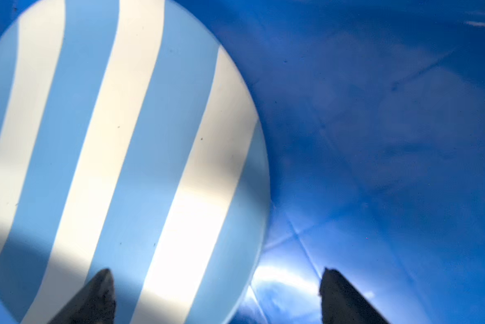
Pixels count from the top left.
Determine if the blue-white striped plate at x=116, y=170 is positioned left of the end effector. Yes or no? yes
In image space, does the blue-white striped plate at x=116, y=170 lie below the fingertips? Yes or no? no
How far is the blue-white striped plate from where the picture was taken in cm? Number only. 15.4
